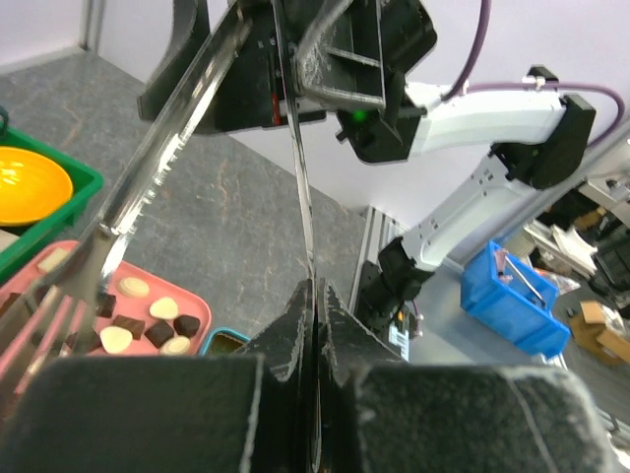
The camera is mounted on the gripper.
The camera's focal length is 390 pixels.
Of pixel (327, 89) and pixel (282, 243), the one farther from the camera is pixel (282, 243).
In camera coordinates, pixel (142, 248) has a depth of 55.2 cm.
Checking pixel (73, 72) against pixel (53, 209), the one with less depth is pixel (53, 209).
